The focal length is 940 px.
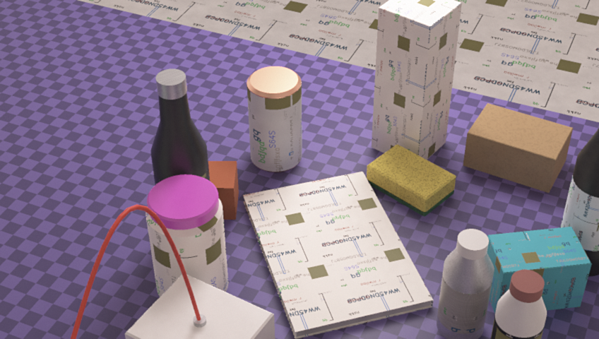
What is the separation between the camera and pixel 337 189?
1146mm

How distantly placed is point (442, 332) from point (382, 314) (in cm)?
6.6

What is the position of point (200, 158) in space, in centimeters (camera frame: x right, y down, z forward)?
(-10.5, -1.2, 99.1)

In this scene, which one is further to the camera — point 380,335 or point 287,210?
point 287,210

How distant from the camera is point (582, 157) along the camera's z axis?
975mm

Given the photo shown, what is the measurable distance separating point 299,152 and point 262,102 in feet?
0.331

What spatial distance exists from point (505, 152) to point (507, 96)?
1437 mm

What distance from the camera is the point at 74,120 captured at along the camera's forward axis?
127.9cm

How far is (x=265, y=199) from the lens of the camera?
1133 millimetres

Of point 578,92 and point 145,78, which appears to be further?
point 578,92

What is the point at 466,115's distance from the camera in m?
1.281

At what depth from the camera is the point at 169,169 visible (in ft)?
3.229

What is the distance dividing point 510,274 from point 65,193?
21.61 inches

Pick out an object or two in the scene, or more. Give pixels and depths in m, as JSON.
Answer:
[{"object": "book", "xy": [334, 255], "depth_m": 1.059}, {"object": "box", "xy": [517, 147], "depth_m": 1.140}]

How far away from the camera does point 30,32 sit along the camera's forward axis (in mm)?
1457

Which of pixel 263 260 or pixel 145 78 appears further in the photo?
pixel 145 78

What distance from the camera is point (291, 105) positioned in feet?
3.700

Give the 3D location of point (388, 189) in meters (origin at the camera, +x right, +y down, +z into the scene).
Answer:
(0.108, 0.025, 1.147)
